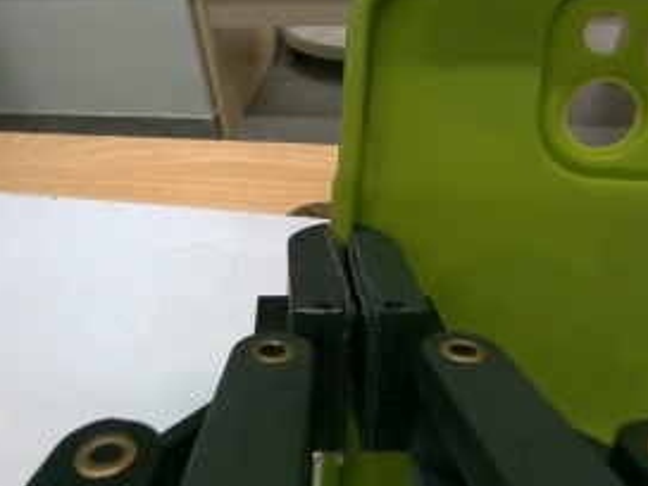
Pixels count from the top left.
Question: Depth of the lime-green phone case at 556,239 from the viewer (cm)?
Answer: 10.1cm.

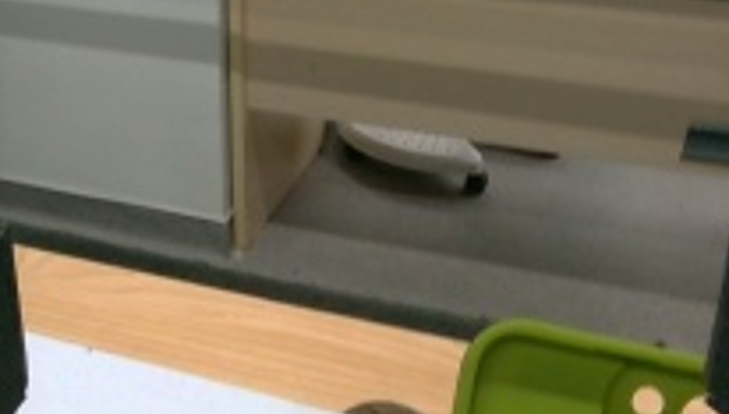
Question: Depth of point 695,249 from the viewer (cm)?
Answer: 173.5cm.

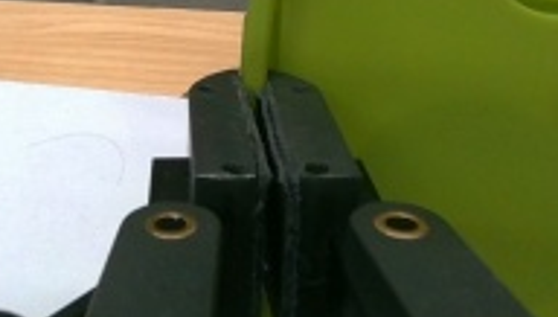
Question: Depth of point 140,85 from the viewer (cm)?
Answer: 30.2cm.

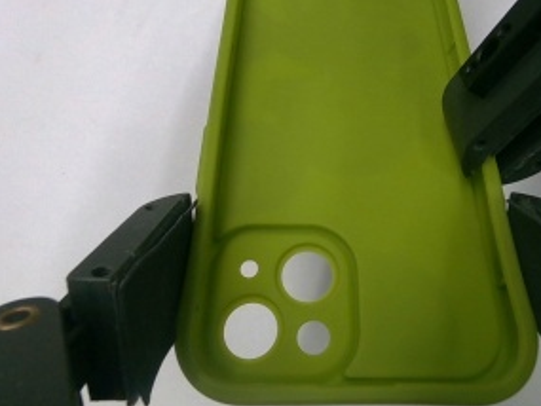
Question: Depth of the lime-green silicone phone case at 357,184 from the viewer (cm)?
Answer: 10.7cm.

